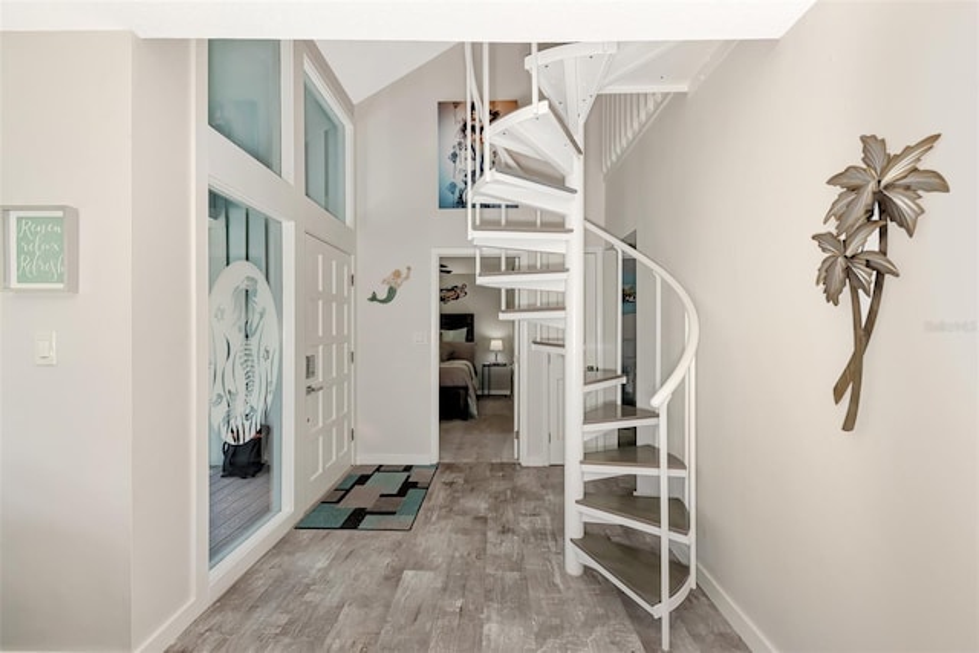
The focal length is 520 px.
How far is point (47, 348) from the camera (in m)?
1.891
